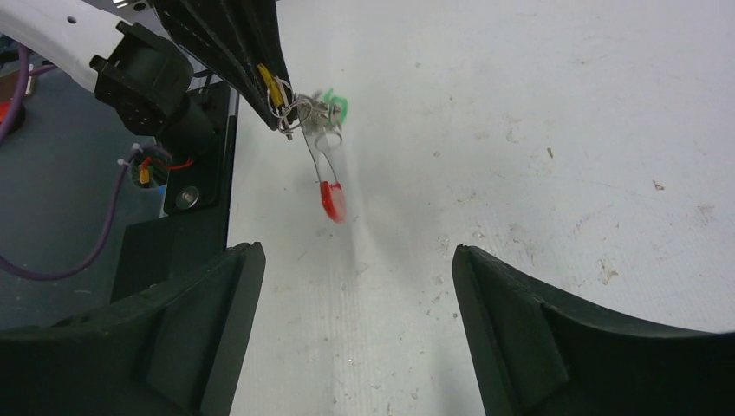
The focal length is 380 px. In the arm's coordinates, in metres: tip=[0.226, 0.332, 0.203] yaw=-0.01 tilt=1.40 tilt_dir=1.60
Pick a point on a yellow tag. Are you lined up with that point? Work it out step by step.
Yellow tag: at (269, 80)
Where the gripper would land if lowered vertically: (415, 342)
Offset right in the picture ~ -0.041 m
Offset up in the picture ~ 0.088 m
Picture right, in the arm's axes = (cos(yaw), sin(yaw)) = (cos(-0.01), sin(-0.01)) = (1.000, -0.010)
Picture up, in the arm's axes = (-sin(yaw), cos(yaw)) = (0.010, 1.000)
Move = offset right * picture right + offset up * picture up = -0.041 * (1.000, -0.010) + 0.088 * (0.010, 1.000) = (-0.040, 0.088) m
Target = tip + move = (0.226, 0.332) + (-0.040, 0.088) = (0.186, 0.420) m
Distance to move = sqrt((-0.040)**2 + 0.088**2) = 0.097 m
Lined up (within 0.02 m)? 0.097 >= 0.02, so no
